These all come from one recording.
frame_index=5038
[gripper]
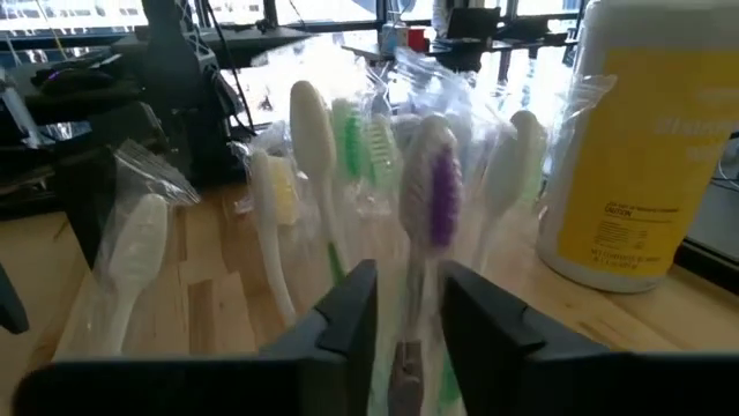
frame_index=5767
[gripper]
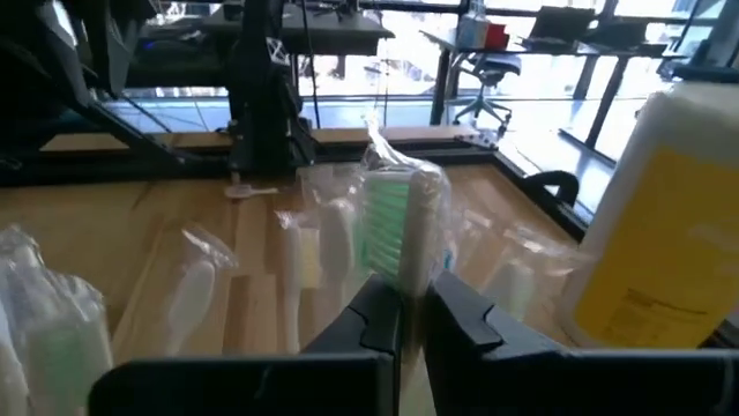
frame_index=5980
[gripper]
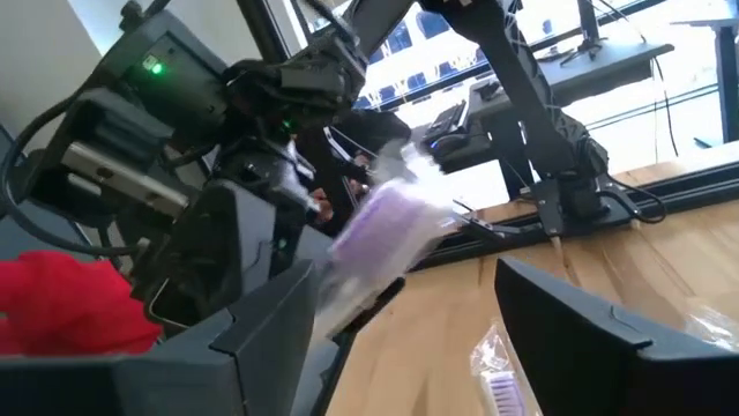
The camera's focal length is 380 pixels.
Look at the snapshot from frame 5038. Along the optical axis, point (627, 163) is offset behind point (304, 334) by 0.196 meters.
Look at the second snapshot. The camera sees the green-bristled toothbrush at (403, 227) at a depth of 0.084 meters.
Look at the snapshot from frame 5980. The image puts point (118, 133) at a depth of 0.155 meters.
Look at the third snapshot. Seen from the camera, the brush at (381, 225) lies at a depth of 0.094 meters.
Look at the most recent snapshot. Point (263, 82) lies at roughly 0.234 meters from the camera.
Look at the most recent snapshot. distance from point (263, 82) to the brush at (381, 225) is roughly 0.178 meters
